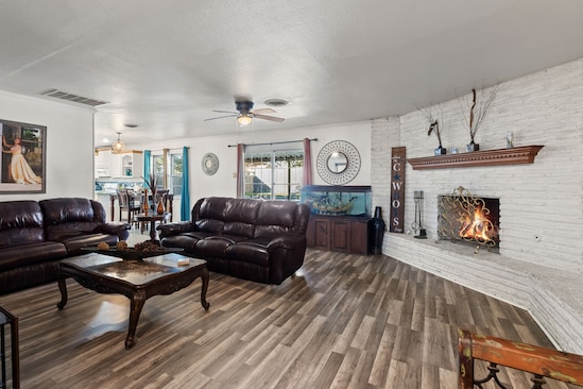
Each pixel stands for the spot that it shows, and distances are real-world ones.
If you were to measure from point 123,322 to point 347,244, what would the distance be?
3677 millimetres

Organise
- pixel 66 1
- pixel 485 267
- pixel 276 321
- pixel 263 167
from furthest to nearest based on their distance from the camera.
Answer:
pixel 263 167 → pixel 485 267 → pixel 276 321 → pixel 66 1

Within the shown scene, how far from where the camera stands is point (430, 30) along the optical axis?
7.46ft

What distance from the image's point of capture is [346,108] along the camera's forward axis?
4.75 meters

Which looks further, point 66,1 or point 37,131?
point 37,131

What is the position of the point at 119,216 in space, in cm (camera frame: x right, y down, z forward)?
(-482, 60, 799)

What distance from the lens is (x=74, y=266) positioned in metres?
2.54

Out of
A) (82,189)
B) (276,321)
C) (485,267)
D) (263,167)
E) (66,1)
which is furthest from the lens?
(263,167)

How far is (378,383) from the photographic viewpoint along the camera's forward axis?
193 centimetres

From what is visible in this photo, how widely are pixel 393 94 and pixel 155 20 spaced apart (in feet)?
9.97

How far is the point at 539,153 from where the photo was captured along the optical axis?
3285 mm

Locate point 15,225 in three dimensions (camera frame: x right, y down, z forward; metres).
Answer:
(-3.48, 0.39, 3.53)

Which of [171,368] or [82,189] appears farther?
[82,189]

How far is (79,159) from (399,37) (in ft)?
16.1

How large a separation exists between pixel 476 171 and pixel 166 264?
3879 millimetres

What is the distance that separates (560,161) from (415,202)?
196 cm

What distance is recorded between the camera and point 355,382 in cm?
193

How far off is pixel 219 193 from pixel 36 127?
4.00 m

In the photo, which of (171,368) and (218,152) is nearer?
(171,368)

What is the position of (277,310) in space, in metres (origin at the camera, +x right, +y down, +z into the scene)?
(-0.14, 1.12, 2.88)

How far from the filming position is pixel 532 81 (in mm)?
3306

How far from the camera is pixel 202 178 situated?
7.69 metres

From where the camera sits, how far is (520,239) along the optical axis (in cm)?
347
